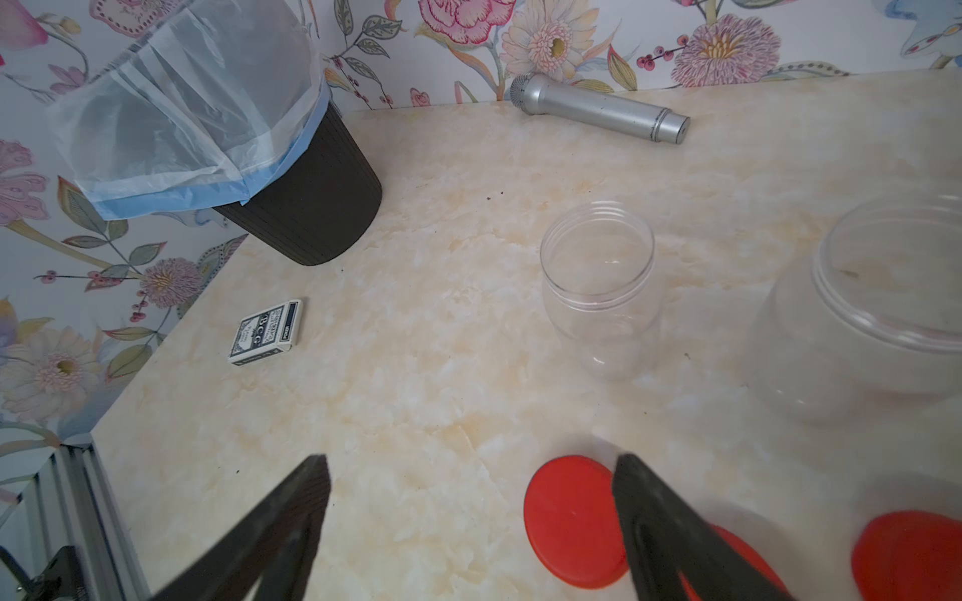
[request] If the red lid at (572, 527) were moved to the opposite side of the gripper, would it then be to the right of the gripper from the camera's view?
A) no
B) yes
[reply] A) no
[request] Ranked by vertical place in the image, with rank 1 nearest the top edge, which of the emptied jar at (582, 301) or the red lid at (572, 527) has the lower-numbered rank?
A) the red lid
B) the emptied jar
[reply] B) the emptied jar
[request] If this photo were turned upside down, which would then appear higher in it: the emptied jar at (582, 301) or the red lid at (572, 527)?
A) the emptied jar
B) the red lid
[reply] B) the red lid
